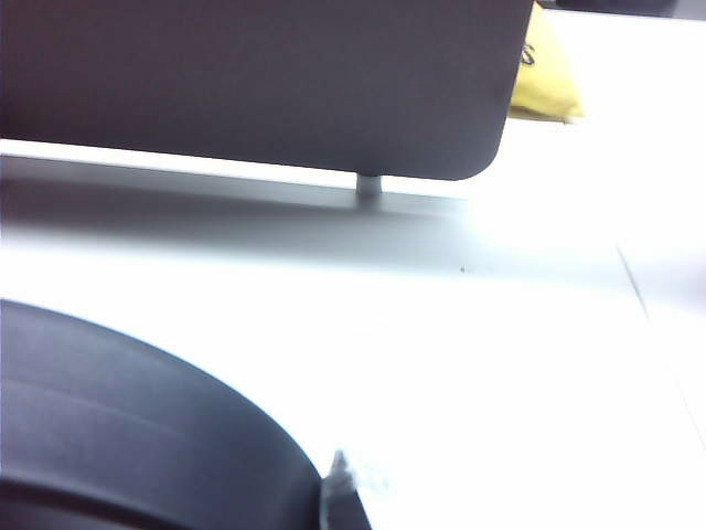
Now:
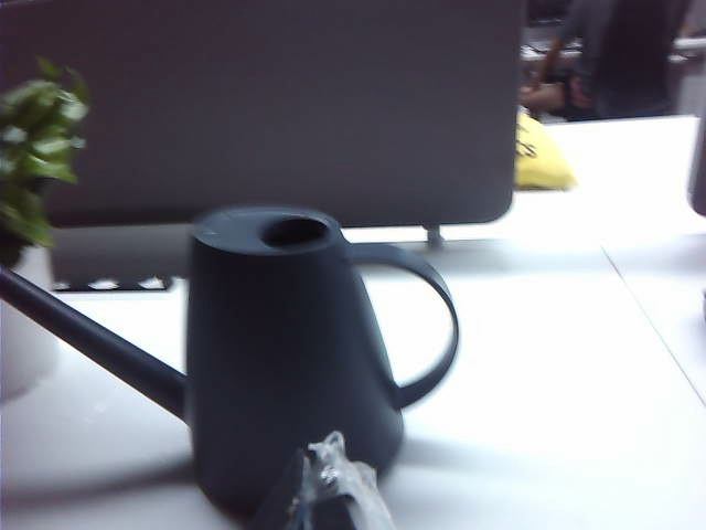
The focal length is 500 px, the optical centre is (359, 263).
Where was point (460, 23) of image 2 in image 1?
out of view
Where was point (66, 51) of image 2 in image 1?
out of view
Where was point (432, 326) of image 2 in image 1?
[331, 384]
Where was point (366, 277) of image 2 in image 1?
[248, 254]
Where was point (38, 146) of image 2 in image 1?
out of view
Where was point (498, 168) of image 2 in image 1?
[480, 92]
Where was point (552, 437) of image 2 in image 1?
out of view
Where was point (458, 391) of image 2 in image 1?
out of view
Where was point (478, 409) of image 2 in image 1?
out of view
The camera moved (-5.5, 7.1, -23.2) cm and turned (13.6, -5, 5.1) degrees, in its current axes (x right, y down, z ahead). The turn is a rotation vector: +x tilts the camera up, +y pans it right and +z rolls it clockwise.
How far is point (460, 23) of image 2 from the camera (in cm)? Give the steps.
In image 1: out of view, so can't triangulate
Depth ≈ 55.2 cm
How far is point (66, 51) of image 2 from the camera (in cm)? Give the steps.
In image 1: out of view, so can't triangulate
Depth ≈ 63.7 cm
